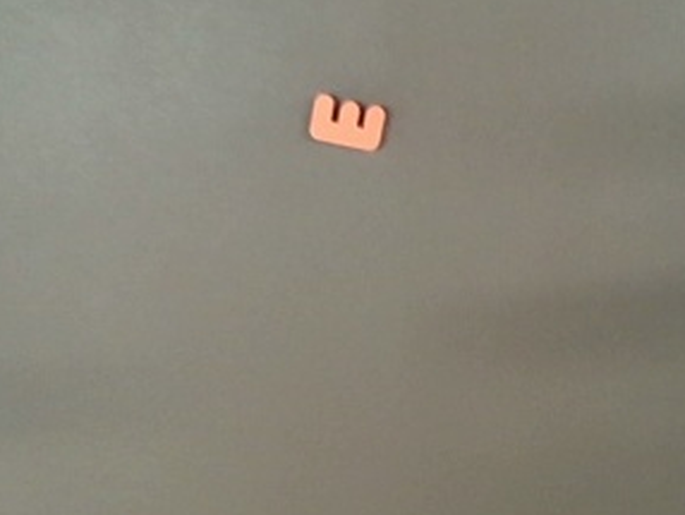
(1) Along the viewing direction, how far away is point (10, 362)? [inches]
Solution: about 18.1 in
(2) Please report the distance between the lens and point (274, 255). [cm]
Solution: about 43.6 cm
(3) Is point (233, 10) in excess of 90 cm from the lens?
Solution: no
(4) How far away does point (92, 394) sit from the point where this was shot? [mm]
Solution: about 458 mm
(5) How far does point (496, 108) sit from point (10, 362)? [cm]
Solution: about 26.4 cm
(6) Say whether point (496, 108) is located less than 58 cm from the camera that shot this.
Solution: yes
